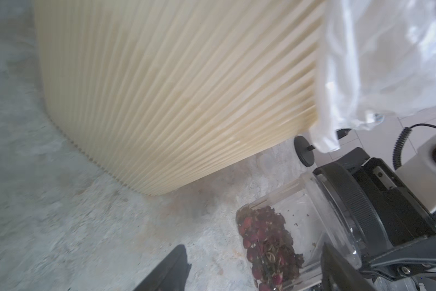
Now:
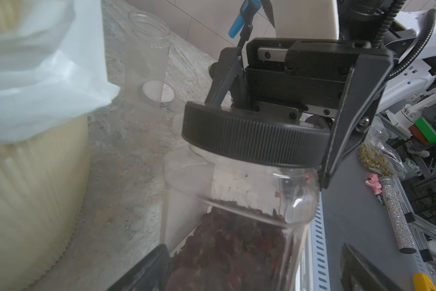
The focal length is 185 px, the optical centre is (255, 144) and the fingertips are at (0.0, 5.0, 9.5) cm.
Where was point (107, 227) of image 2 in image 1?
[196, 195]
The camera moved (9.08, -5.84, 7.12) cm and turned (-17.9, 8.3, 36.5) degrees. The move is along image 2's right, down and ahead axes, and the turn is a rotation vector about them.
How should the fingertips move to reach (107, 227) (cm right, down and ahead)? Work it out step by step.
Match in image 1: (196, 195)
Lens distortion: small
Corrected for the turn = (196, 195) rotated by (17.9, -8.3, -36.5) degrees = (196, 173)
Shift in x = 196 - 107 = 89 px
Pixels from centre = 196 - 255 = -59 px
Depth = (focal length × move right - pixels from centre × move ahead) / shift = (185 × 9.08 - (-59) × 7.12) / 89 = (1679.8 - (-420.08)) / 89 = 2099.88 / 89 = 23.6 cm
Right of the camera ≈ -18.9 cm
Down from the camera ≈ 9.9 cm
From the fingertips = (right, down, depth) - fingertips = (-18.9, 9.9, 23.6) - (0.0, 5.0, 9.5) = (-18.9, 4.9, 14.1) cm
Would closing now pinch that exact spot? no
